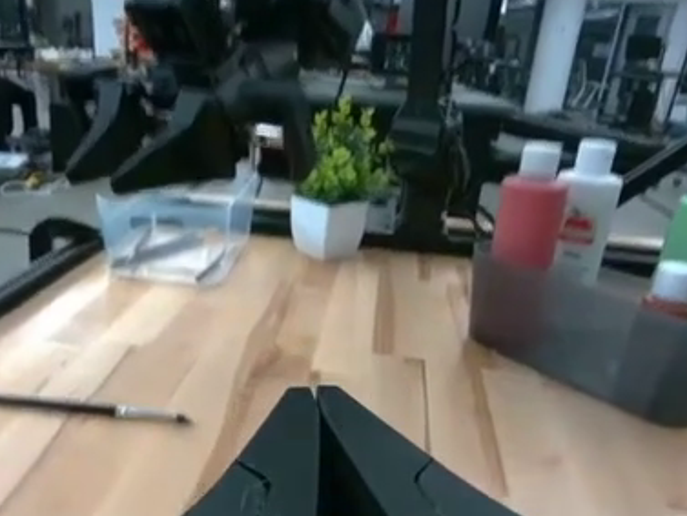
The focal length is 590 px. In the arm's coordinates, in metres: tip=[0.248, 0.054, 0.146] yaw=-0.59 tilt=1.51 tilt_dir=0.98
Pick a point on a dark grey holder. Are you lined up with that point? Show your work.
Dark grey holder: at (658, 363)
Spot straight below the gripper: below the image
Error right in the image ≈ 0.263 m
Error up in the image ≈ 0.257 m
Image right, in the arm's axes = (cos(yaw), sin(yaw)) = (cos(-0.59), sin(-0.59)) = (0.831, -0.556)
Image up, in the arm's axes = (-sin(yaw), cos(yaw)) = (0.556, 0.831)
Move = error right × image right + error up × image up = 0.263 × (0.831, -0.556) + 0.257 × (0.556, 0.831) = (0.361, 0.067) m
Target = tip + move = (0.248, 0.054) + (0.361, 0.067) = (0.609, 0.121) m
Distance to move = √(0.361² + 0.067²) = 0.367 m
Lined up (within 0.02 m)? 0.367 ≥ 0.02, so no
